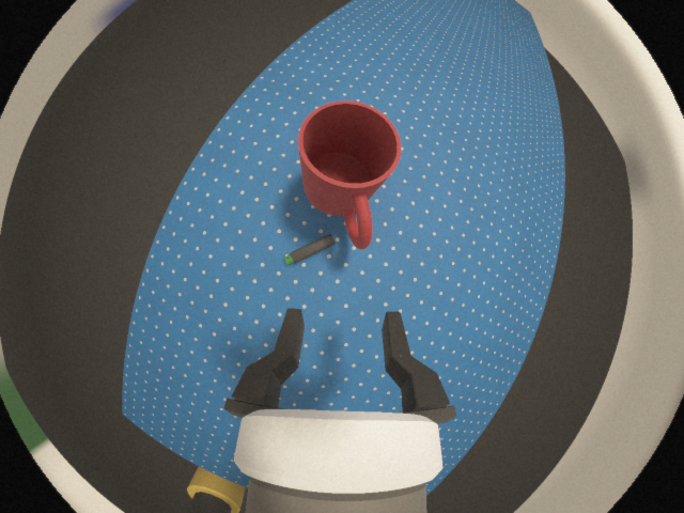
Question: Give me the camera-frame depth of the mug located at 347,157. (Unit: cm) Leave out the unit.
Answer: 21.8

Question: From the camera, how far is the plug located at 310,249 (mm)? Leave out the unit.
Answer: 207

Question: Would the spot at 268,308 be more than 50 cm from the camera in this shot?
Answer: No.

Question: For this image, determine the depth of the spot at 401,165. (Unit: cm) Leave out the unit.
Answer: 22.9

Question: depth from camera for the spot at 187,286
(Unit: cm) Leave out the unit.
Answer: 19.9

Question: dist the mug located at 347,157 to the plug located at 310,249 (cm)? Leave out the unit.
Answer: 10.1

